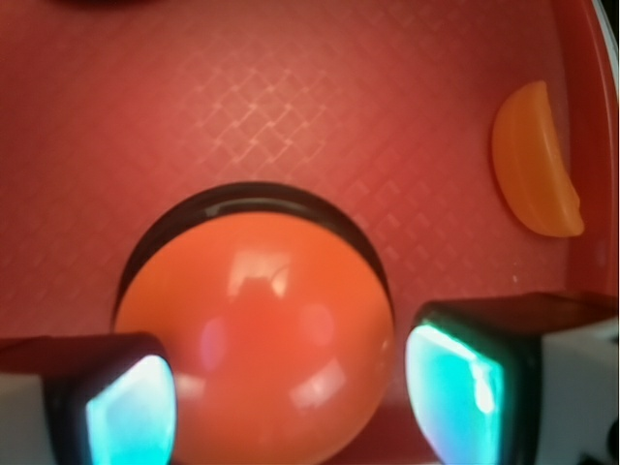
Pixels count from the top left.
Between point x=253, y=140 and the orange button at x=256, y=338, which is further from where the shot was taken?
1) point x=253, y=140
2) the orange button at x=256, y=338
1
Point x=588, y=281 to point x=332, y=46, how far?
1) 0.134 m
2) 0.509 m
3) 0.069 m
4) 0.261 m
1
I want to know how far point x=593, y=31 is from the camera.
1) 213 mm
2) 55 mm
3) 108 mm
3
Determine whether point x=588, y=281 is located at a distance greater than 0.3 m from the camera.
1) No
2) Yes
1
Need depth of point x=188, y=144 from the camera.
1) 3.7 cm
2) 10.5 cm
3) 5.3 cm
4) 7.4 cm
2
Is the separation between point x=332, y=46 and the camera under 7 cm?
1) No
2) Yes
1
